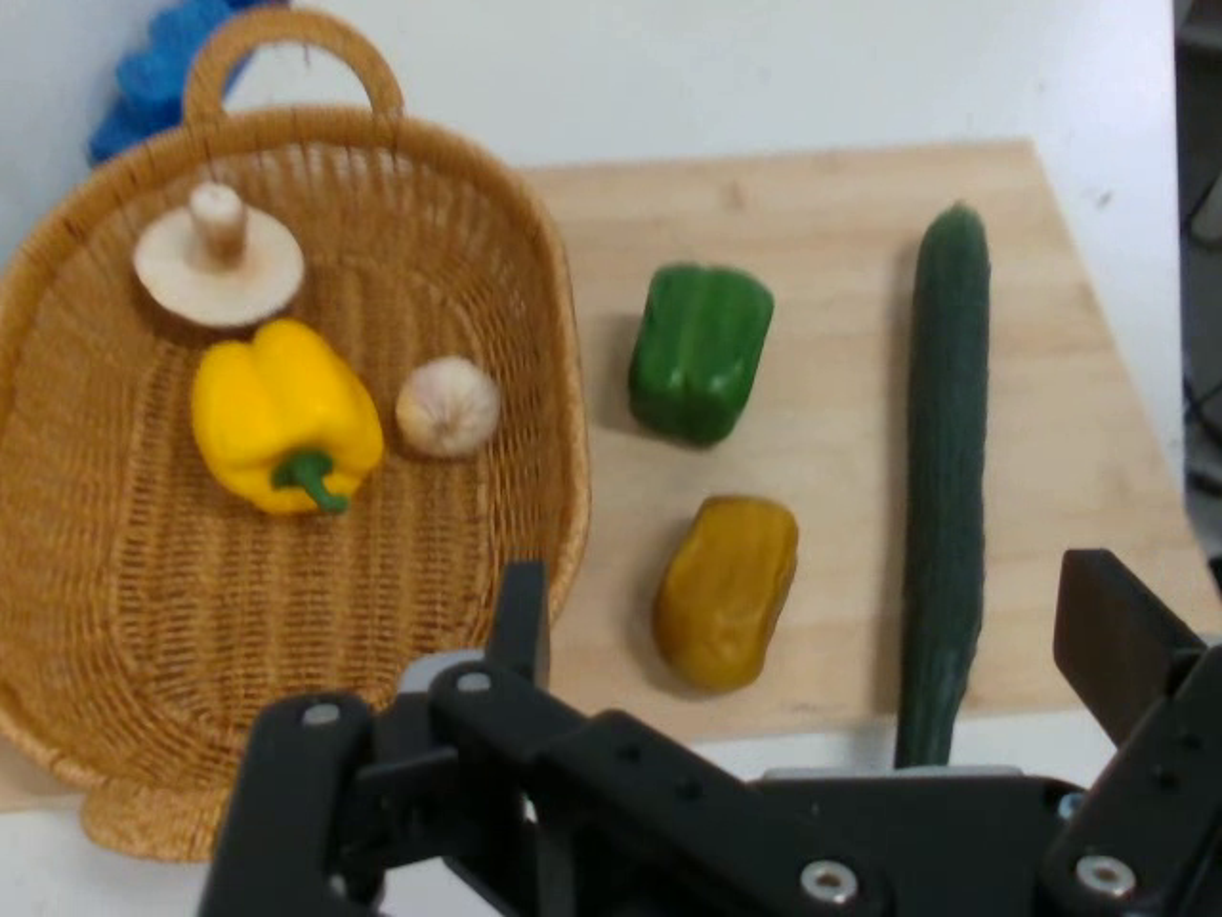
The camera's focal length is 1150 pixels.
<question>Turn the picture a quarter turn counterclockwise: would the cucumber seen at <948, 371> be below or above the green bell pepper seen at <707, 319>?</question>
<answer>above</answer>
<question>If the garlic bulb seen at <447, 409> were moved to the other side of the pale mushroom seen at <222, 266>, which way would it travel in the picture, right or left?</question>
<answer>left</answer>
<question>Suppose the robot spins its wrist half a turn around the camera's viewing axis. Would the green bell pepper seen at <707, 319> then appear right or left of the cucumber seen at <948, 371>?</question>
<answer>right</answer>
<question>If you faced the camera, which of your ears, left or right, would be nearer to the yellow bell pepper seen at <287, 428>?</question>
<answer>right</answer>
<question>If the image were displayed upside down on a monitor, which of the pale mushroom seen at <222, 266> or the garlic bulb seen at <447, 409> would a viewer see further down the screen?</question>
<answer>the pale mushroom</answer>
